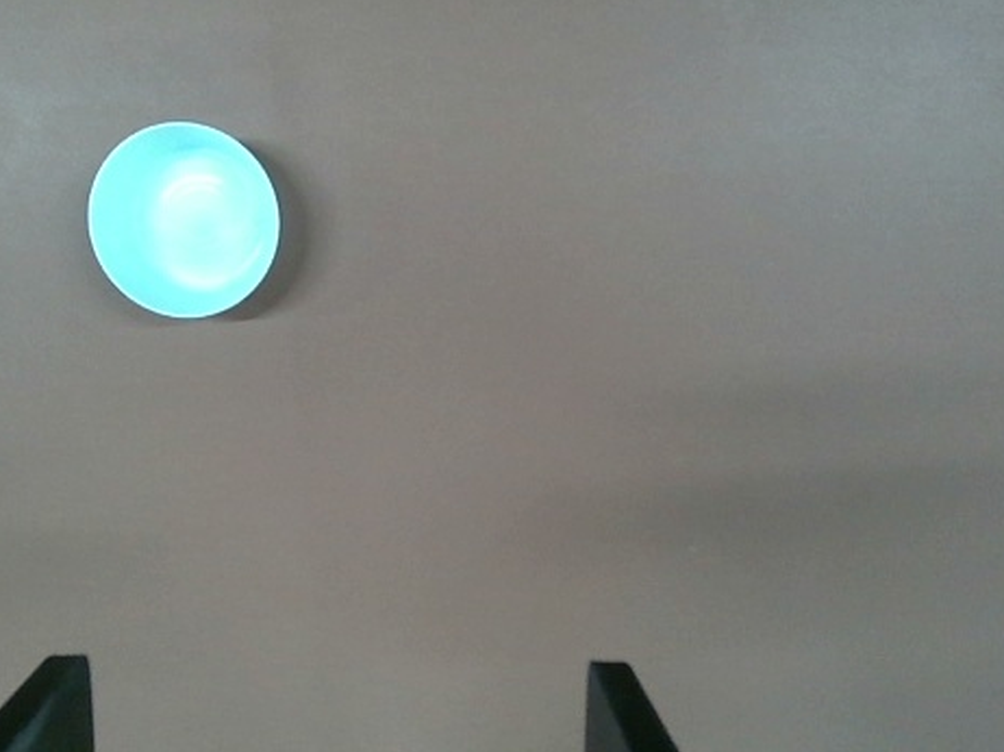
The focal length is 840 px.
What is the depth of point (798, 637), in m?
0.607
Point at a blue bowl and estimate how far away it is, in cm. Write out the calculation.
Position in the image: (183, 201)
Edge pixels: (114, 151), (253, 290)
Apparent size = sqrt((253 - 114)^2 + (290 - 151)^2) = 197 px
Actual size ≈ 12.2 cm
Depth = focal length * actual size / apparent size = 840 * 12.2 / 197 = 52.0 cm
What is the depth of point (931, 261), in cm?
55.5
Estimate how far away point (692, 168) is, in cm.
54.8
